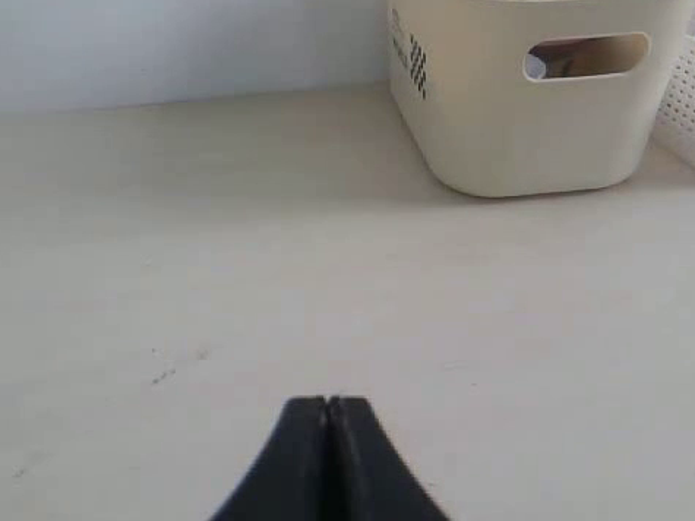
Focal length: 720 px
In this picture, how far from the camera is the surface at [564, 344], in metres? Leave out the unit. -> 0.399
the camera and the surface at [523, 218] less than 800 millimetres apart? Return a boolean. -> True
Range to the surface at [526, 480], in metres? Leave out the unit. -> 0.328
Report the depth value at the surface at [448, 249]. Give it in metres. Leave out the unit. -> 0.472
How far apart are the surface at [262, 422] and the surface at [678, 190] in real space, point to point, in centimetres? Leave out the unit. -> 35.2
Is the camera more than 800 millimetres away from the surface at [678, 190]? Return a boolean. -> False
